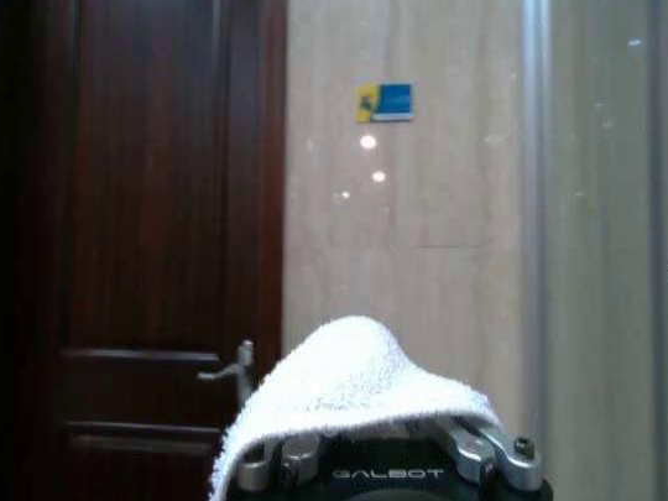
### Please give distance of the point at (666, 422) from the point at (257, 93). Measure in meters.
Looks like 0.949 metres.

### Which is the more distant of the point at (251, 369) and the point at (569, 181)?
The point at (251, 369).

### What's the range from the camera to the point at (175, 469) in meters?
1.025 metres, roughly.

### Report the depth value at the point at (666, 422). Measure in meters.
Around 0.401 metres.

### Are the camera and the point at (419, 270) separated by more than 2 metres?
no

